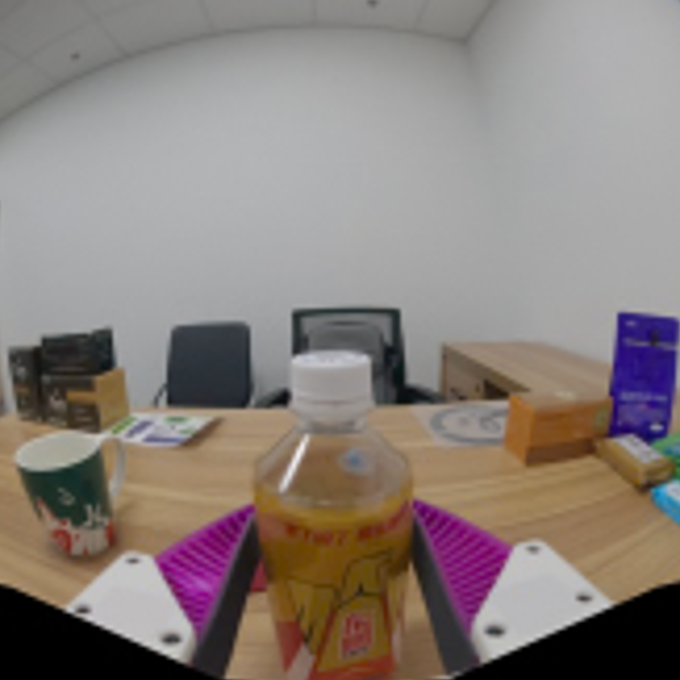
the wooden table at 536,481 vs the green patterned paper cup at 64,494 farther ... the wooden table
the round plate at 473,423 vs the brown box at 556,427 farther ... the round plate
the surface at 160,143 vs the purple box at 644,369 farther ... the surface at 160,143
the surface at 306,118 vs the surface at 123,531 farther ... the surface at 306,118
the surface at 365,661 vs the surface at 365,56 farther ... the surface at 365,56
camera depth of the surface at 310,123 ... 161.7 centimetres
